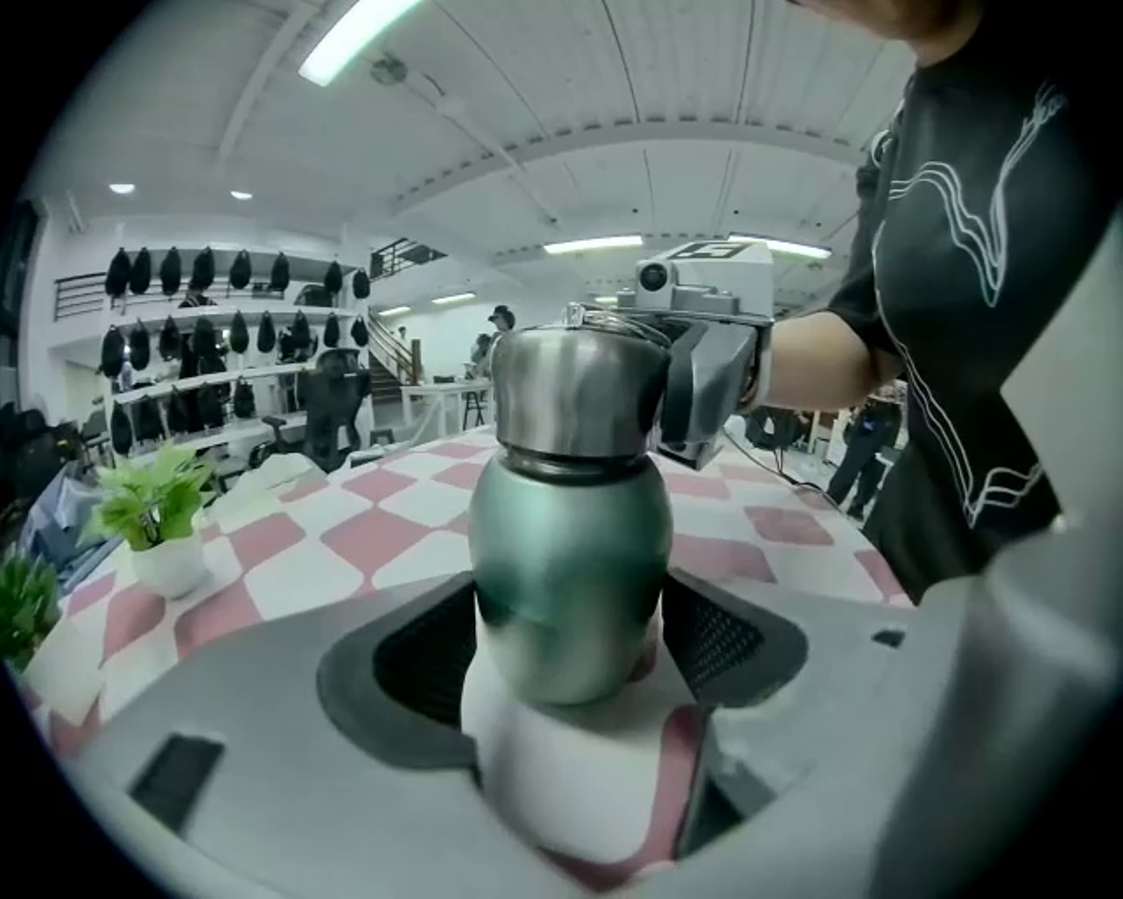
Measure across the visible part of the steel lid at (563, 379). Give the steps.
True size ≈ 4.9 cm
Edge pixels: (493, 367), (660, 397)
Size in pixels = sqrt((660 - 493)^2 + (397 - 367)^2) = 170 px
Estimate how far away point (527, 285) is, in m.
4.506
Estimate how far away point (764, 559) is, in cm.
16.7
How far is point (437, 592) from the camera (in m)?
0.067
